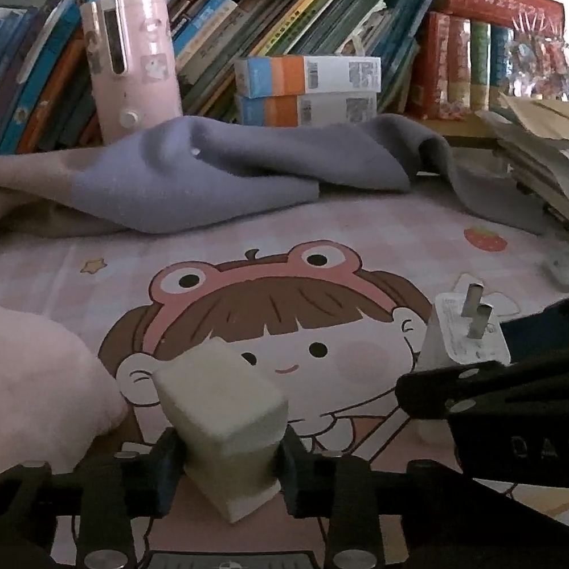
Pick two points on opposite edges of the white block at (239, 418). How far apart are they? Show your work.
True span ~ 3.5 cm
Endpoints: (187, 452), (280, 392)
Apparent span = sqrt((280 - 187)**2 + (452 - 392)**2) = 111 px
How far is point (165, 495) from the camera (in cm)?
10.4
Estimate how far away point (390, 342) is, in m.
0.220
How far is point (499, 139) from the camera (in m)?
0.379
